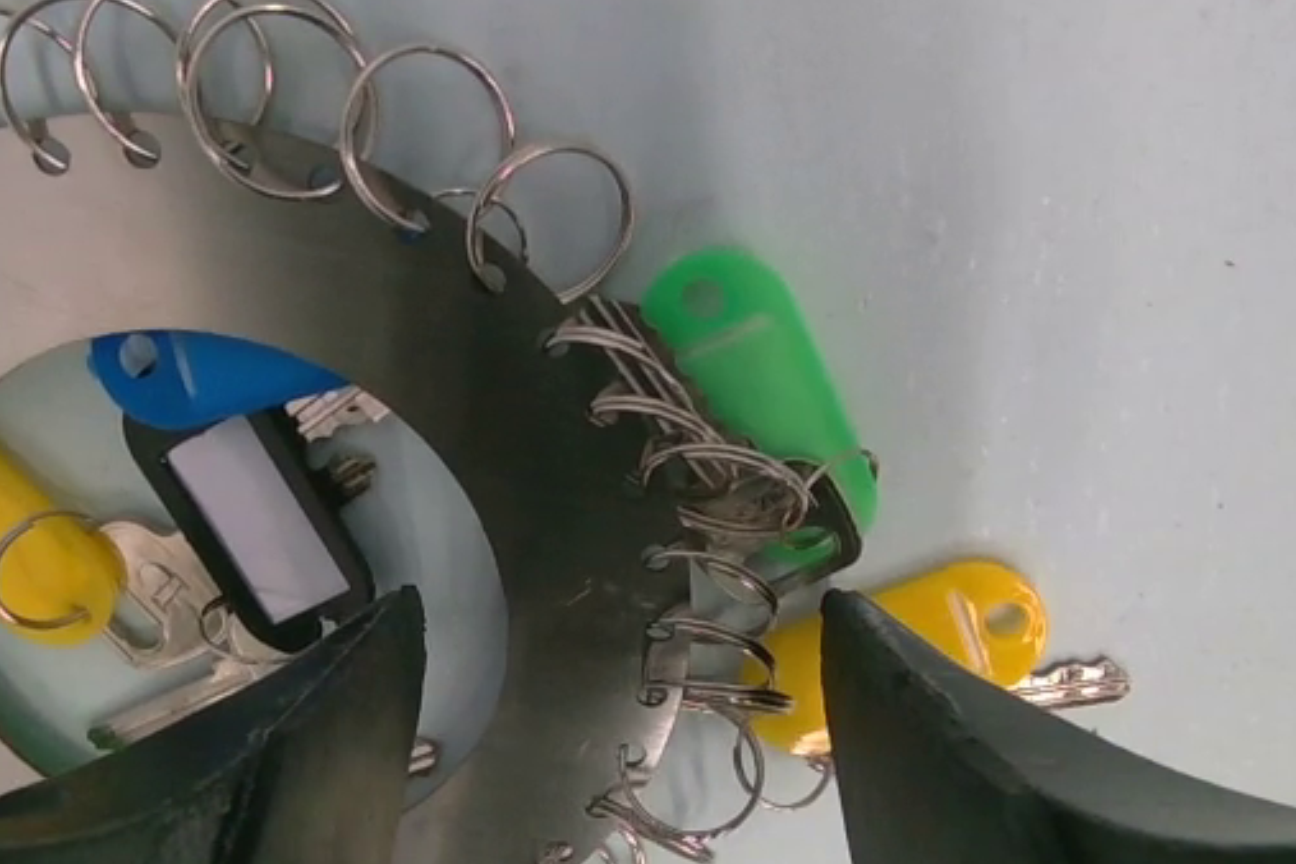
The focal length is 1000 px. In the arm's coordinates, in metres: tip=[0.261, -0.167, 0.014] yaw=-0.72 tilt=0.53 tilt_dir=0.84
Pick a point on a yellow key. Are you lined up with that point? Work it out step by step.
Yellow key: pixel (62, 573)
Spot straight below the gripper: (617, 614)
Error right in the image ~ -0.082 m
Error up in the image ~ 0.008 m
Image right, in the arm's axes = (cos(yaw), sin(yaw)) = (cos(-0.72), sin(-0.72)) = (0.752, -0.659)
Image up, in the arm's axes = (-sin(yaw), cos(yaw)) = (0.659, 0.752)
Move = error right * image right + error up * image up = -0.082 * (0.752, -0.659) + 0.008 * (0.659, 0.752) = (-0.056, 0.060) m
New position = tip + move = (0.261, -0.167) + (-0.056, 0.060) = (0.205, -0.107) m
Length of the move = sqrt((-0.056)**2 + 0.060**2) = 0.082 m
Lined up (within 0.02 m)? 0.082 >= 0.02, so no
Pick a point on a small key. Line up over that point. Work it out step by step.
Small key: pixel (1072, 683)
Spot straight below the gripper: (617, 614)
Error right in the image ~ 0.075 m
Error up in the image ~ -0.018 m
Image right, in the arm's axes = (cos(yaw), sin(yaw)) = (cos(-0.72), sin(-0.72)) = (0.752, -0.659)
Image up, in the arm's axes = (-sin(yaw), cos(yaw)) = (0.659, 0.752)
Move = error right * image right + error up * image up = 0.075 * (0.752, -0.659) + (-0.018) * (0.659, 0.752) = (0.045, -0.063) m
New position = tip + move = (0.261, -0.167) + (0.045, -0.063) = (0.306, -0.230) m
Length of the move = sqrt(0.045**2 + (-0.063)**2) = 0.077 m
Lined up to begin with (within 0.02 m)? 0.077 >= 0.02, so no
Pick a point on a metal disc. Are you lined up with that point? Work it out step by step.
Metal disc: pixel (106, 246)
Spot straight below the gripper: (617, 614)
Error right in the image ~ -0.066 m
Error up in the image ~ 0.055 m
Image right, in the arm's axes = (cos(yaw), sin(yaw)) = (cos(-0.72), sin(-0.72)) = (0.752, -0.659)
Image up, in the arm's axes = (-sin(yaw), cos(yaw)) = (0.659, 0.752)
Move = error right * image right + error up * image up = -0.066 * (0.752, -0.659) + 0.055 * (0.659, 0.752) = (-0.013, 0.085) m
New position = tip + move = (0.261, -0.167) + (-0.013, 0.085) = (0.248, -0.082) m
Length of the move = sqrt((-0.013)**2 + 0.085**2) = 0.086 m
Lined up (within 0.02 m)? 0.086 >= 0.02, so no
